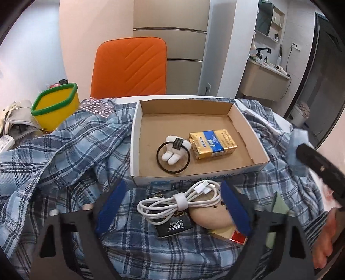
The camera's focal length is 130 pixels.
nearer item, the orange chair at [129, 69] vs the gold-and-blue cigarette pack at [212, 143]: the gold-and-blue cigarette pack
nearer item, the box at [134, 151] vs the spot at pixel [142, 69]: the box at [134, 151]
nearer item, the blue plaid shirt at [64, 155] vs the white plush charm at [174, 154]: the blue plaid shirt
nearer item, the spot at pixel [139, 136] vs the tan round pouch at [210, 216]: the tan round pouch at [210, 216]
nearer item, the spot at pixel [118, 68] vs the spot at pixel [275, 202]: the spot at pixel [275, 202]
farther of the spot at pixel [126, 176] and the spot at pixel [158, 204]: the spot at pixel [126, 176]
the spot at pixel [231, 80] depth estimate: 109.2 centimeters
